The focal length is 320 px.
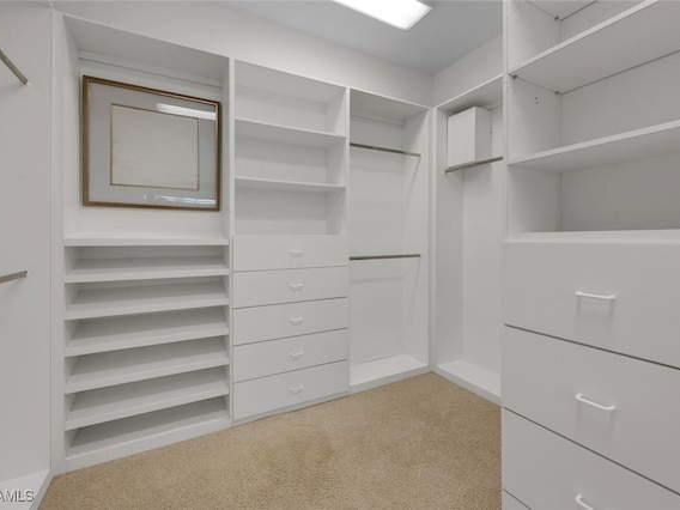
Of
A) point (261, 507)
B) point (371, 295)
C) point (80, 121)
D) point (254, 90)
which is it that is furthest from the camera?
point (371, 295)

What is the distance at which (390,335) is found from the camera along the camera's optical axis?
271 cm

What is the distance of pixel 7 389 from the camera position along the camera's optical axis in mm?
1284

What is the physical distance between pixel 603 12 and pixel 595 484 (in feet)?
5.80

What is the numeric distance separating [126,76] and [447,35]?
2.01 metres

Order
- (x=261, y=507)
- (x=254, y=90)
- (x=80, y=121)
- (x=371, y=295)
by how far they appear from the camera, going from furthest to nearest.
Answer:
(x=371, y=295) → (x=254, y=90) → (x=80, y=121) → (x=261, y=507)

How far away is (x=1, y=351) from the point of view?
1273mm

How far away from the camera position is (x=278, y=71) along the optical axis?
190cm

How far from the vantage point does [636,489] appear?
87cm

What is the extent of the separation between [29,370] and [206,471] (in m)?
0.86

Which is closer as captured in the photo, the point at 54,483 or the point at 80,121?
the point at 54,483

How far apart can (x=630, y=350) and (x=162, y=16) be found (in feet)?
8.40

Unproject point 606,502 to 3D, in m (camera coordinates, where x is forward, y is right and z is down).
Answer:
(0.93, 0.75, 0.70)

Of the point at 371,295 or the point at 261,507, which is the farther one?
the point at 371,295

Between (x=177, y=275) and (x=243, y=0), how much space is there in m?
1.65

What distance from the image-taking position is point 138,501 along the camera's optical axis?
1.28 meters

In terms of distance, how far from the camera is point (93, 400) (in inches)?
63.4

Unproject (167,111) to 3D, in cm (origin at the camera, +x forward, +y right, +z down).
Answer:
(185, -100, -83)

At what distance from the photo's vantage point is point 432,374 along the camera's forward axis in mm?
2491

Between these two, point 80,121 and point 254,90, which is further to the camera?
point 254,90

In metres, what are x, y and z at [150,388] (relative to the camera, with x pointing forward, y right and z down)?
(1.73, -1.03, 0.72)

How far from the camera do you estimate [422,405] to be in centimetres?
203

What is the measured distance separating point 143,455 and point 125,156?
1.55 m
